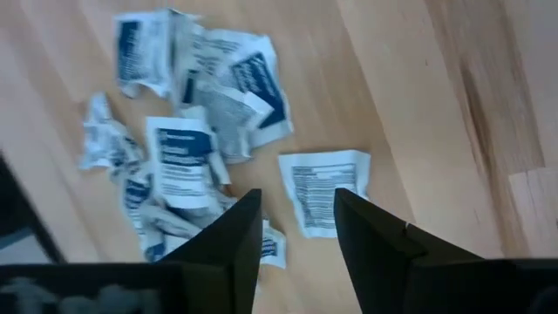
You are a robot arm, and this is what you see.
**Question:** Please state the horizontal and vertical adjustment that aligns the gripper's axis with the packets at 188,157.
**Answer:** 6 centimetres to the left and 0 centimetres up

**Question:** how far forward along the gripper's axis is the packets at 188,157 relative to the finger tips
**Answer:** about 4 centimetres

